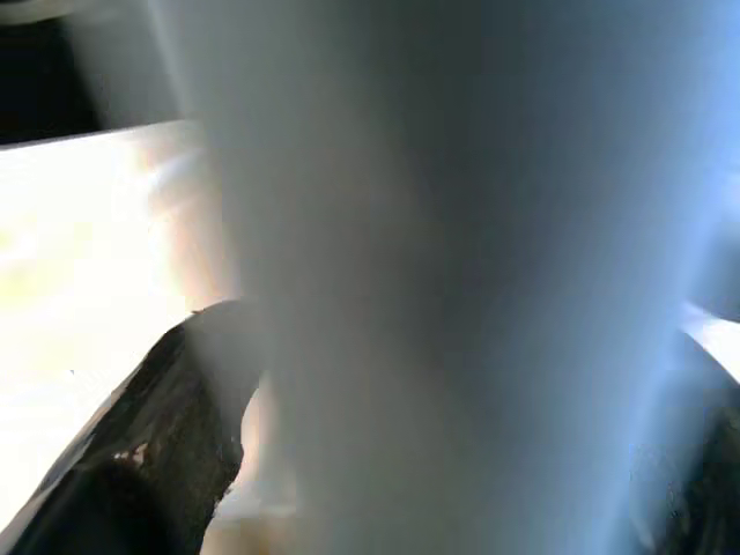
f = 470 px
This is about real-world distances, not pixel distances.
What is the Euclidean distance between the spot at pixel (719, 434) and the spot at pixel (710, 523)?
1.2 cm

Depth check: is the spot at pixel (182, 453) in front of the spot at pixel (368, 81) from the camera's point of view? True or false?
True

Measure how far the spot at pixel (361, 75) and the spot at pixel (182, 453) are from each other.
7.7 cm

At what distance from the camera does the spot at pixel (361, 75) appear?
9.6 cm

